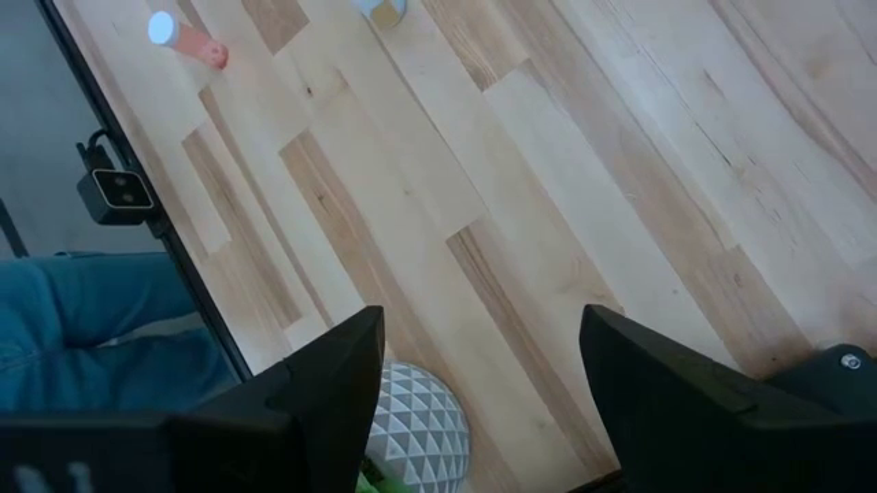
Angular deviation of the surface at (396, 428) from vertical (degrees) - 2°
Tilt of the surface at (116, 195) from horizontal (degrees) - 84°
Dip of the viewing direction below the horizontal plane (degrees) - 72°
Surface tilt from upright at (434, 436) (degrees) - 0°
